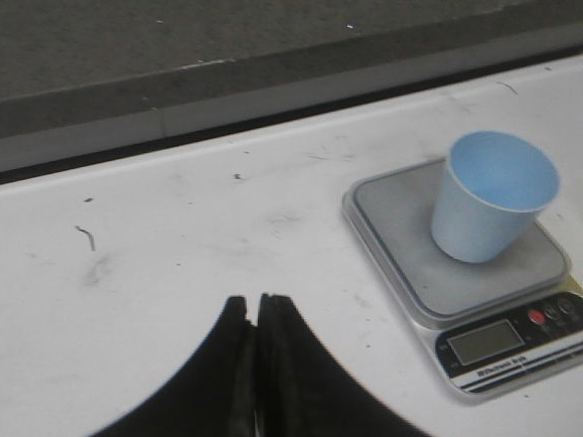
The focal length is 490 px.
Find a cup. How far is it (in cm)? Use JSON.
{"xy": [498, 180], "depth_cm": 37.0}
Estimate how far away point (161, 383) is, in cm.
37.1
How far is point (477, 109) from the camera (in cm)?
56.7
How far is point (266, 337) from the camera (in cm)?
10.9
